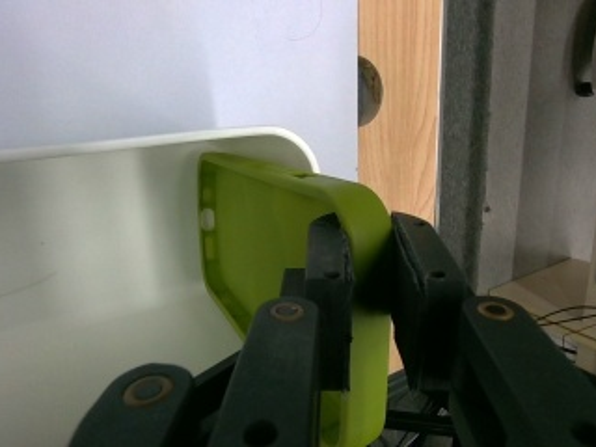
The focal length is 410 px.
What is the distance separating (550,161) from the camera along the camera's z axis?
4.775ft

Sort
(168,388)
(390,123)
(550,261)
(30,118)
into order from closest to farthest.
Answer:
(168,388) → (30,118) → (390,123) → (550,261)

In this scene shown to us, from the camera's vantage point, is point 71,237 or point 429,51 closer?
point 71,237

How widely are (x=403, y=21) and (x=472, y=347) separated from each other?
11.52 inches

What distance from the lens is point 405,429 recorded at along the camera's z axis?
3.723ft

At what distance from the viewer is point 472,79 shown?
46.34 inches

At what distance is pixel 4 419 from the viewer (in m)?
0.204

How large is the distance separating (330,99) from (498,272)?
1394mm

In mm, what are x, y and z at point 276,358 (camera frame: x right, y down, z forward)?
(-3, 20, 61)

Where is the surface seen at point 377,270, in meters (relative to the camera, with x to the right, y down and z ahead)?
(0.019, 0.011, 0.094)

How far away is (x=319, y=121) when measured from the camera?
258 mm

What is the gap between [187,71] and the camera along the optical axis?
0.705ft

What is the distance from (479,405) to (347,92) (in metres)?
0.231

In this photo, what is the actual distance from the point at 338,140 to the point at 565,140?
5.221 ft

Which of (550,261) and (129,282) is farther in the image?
(550,261)

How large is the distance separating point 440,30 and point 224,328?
278mm

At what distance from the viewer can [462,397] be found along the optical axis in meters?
0.068

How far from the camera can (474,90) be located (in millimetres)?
1189

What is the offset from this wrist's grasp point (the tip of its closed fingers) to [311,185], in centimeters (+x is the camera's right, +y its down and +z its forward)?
(-1.4, -1.9, 0.0)

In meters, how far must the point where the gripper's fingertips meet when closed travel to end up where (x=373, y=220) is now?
0.018

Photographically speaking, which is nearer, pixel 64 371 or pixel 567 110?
pixel 64 371

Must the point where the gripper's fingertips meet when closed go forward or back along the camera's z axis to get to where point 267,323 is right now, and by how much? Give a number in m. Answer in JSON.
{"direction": "back", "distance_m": 0.042}

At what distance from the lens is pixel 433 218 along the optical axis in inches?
13.93

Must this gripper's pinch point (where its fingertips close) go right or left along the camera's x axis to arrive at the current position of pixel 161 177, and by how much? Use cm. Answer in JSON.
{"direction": "left", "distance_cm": 8.9}

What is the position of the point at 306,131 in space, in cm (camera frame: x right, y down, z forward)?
(0.6, -5.8, 25.5)

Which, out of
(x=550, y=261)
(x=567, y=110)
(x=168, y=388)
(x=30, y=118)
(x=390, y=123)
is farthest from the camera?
(x=550, y=261)

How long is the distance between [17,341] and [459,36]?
1245mm
